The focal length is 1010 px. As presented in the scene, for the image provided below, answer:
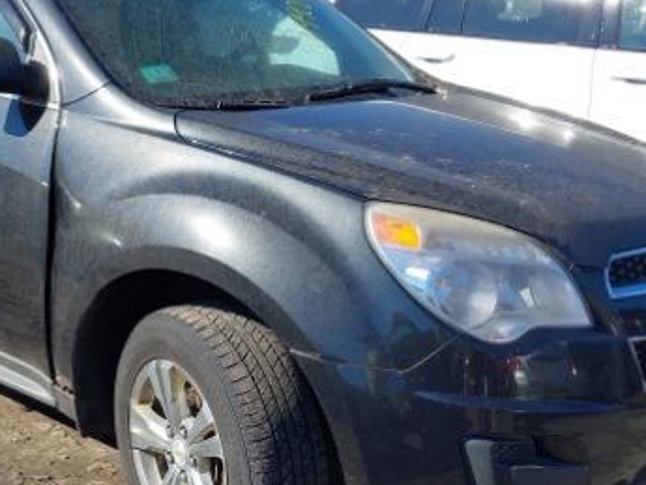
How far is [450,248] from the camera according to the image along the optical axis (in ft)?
7.74

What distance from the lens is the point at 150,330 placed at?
2711 mm

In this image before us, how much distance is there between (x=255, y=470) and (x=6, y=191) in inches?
48.0

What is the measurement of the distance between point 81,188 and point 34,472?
3.62 ft

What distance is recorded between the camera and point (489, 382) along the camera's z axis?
227 cm

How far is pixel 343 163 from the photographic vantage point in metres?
2.58

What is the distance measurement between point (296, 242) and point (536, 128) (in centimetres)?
118

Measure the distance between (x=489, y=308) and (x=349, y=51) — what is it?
1.75 m

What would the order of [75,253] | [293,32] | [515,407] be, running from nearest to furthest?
[515,407] → [75,253] → [293,32]

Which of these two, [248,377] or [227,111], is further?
[227,111]

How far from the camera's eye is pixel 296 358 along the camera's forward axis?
242 centimetres

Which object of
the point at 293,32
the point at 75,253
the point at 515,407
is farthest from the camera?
the point at 293,32

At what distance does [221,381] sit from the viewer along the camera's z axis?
8.18 ft

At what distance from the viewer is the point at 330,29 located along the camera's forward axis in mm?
3916

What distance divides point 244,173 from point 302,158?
6.1 inches

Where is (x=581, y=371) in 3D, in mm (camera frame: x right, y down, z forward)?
(578, 292, 2337)

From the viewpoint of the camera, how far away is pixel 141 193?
8.93ft

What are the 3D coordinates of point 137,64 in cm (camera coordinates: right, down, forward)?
(-56, -54, 307)

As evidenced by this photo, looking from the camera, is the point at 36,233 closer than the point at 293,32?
Yes

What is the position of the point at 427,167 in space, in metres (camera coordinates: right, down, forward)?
(0.26, -0.19, 2.64)

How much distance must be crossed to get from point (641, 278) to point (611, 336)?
0.77 ft

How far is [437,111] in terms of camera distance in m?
3.30

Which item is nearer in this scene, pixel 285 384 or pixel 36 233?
pixel 285 384
